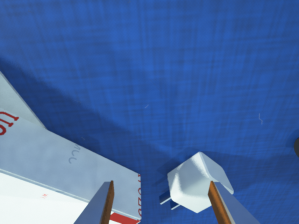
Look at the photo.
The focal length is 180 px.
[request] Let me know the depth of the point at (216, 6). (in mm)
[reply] 81 mm from the camera.
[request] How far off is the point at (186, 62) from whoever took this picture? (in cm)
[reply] Approximately 9.4 cm.
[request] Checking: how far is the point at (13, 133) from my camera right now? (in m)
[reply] It's about 0.095 m away.
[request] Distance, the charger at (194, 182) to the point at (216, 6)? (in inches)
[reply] Looks like 4.0 in.
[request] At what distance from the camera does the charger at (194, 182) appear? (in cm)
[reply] I'd say 11.7 cm.
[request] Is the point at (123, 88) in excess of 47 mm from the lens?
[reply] Yes
